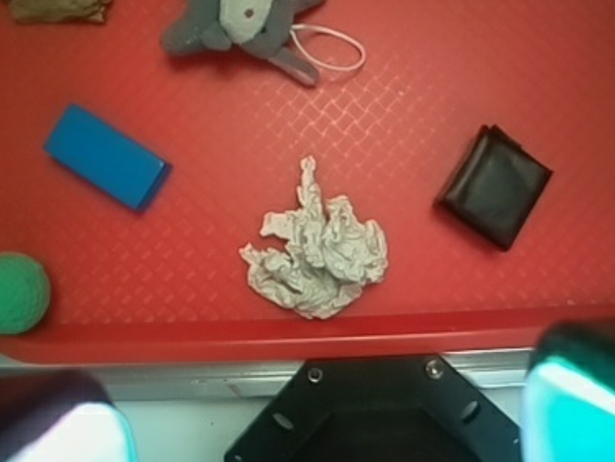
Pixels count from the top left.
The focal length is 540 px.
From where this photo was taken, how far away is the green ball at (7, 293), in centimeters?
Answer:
26.2 centimeters, roughly.
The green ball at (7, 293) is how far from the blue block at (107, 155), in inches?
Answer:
About 3.3 inches, straight-line.
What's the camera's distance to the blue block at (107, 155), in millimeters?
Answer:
Approximately 283 millimeters.
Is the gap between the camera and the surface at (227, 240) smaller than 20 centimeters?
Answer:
No.
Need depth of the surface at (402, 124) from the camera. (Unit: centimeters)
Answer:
Close to 28.6 centimeters.
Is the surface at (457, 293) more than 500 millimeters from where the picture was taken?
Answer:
No.
